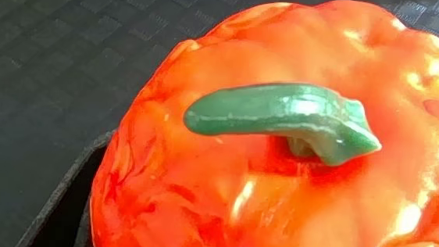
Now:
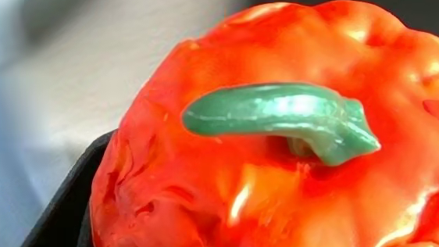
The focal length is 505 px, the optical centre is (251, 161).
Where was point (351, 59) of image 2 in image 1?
moved
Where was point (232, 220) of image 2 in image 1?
moved
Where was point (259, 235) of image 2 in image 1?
moved
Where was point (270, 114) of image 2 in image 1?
moved
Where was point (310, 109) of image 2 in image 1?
moved
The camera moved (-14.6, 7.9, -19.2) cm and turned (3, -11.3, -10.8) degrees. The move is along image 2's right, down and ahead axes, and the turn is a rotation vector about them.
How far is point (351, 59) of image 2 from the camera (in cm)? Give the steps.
Same point in image 1: it moved, so can't triangulate
Depth by eye ≈ 8.4 cm
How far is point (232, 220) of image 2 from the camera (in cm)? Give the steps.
Same point in image 1: it moved, so can't triangulate
Depth by eye ≈ 6.5 cm
